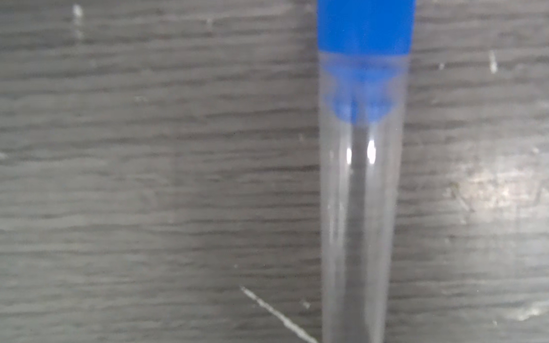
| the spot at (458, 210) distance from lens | 3in |
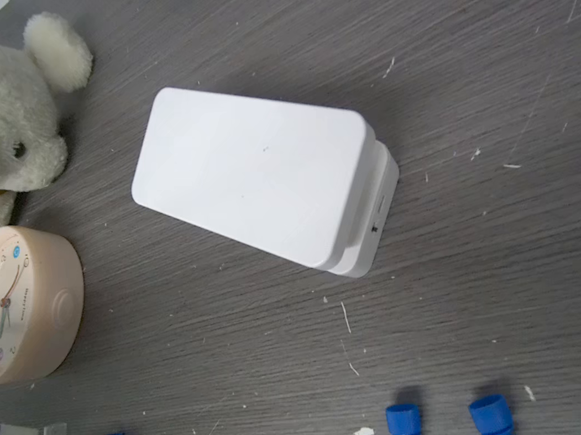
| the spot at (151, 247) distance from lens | 12in |
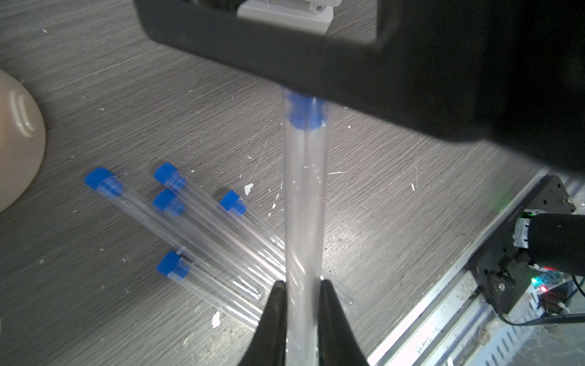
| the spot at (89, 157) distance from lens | 6in |
